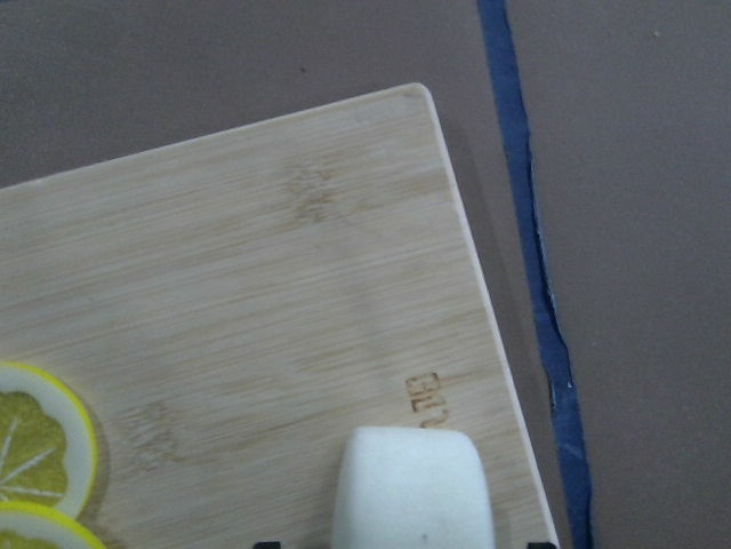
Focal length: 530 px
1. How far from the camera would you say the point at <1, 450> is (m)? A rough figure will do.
About 0.15 meters from the camera.
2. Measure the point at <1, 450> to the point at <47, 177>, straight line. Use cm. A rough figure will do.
~8 centimeters
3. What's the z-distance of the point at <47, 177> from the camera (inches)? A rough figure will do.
It's 6 inches away.
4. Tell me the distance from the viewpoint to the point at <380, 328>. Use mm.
Close to 157 millimeters.
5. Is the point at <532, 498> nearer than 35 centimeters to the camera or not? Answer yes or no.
Yes.
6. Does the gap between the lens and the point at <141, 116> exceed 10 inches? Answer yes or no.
No.
